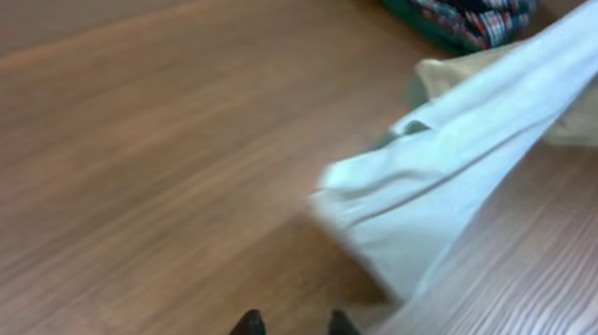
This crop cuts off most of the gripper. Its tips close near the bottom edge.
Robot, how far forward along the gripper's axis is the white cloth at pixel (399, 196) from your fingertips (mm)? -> Estimated 125 millimetres.
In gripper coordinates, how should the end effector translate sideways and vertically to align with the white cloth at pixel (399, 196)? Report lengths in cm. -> It's 5.8 centimetres right and 2.6 centimetres down in the gripper's frame.
